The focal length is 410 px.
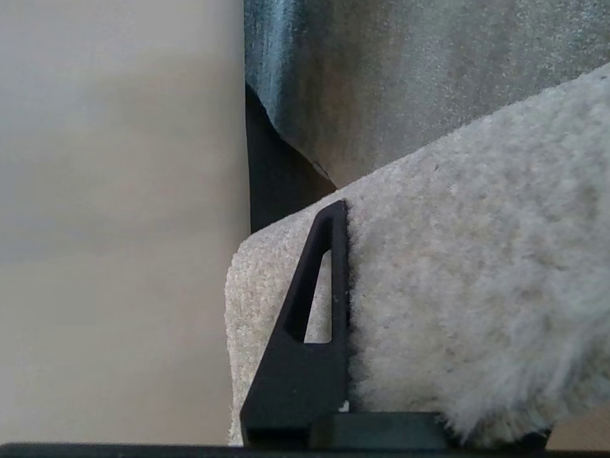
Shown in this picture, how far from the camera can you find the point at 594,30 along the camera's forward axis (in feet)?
0.604

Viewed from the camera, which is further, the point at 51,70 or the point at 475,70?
the point at 475,70

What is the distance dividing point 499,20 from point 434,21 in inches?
1.99

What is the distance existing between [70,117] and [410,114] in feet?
0.724

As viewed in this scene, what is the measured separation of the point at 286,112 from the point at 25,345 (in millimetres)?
328

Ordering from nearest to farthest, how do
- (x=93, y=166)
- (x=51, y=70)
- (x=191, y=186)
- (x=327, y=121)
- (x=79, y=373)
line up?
(x=51, y=70) < (x=93, y=166) < (x=191, y=186) < (x=79, y=373) < (x=327, y=121)

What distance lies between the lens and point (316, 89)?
0.409m

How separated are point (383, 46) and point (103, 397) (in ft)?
1.173

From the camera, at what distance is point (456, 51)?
0.840 feet

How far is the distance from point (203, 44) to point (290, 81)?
0.246 m

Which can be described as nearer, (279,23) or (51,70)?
(51,70)

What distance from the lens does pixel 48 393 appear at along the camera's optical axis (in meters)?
0.306

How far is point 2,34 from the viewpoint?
0.171m

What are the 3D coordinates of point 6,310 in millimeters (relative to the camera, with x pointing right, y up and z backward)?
(-169, -47, -247)

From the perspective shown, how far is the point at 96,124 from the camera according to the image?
0.208 metres

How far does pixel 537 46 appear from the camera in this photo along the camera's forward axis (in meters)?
0.209

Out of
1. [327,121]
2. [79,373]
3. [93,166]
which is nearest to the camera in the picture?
[93,166]

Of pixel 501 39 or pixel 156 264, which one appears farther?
pixel 156 264

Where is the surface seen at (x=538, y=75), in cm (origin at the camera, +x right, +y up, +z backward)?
(12.9, 8.5, -21.3)

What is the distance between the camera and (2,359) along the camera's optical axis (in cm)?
26.8

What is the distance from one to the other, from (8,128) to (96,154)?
0.037 m

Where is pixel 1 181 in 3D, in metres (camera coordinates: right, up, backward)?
(-0.141, 0.022, -0.204)

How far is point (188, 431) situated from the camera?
475 mm
